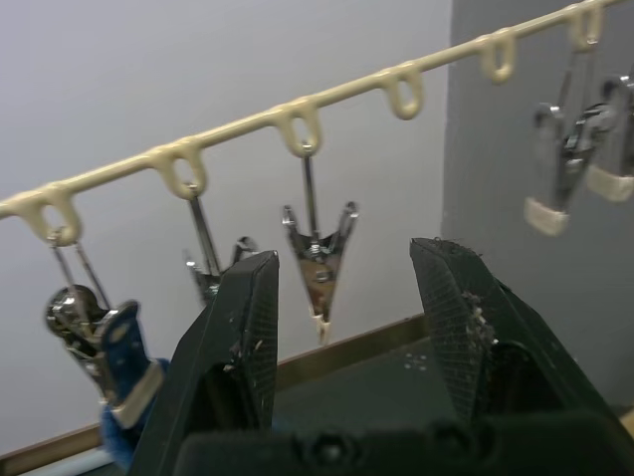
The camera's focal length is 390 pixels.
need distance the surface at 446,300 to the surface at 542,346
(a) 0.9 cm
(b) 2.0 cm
(b) 2.0 cm
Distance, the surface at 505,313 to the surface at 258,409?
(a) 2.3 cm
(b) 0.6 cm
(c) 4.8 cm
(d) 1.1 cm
(c) 4.8 cm
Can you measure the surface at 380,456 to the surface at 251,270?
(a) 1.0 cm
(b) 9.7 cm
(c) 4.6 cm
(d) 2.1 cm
(c) 4.6 cm
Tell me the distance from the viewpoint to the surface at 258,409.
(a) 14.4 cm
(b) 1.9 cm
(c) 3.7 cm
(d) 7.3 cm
(d) 7.3 cm
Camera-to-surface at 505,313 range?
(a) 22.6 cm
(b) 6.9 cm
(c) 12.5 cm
(b) 6.9 cm
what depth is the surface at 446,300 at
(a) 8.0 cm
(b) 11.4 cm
(a) 8.0 cm
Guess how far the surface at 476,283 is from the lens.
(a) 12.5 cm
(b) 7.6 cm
(b) 7.6 cm
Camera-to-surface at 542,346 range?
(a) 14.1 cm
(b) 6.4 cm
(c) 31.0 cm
(b) 6.4 cm
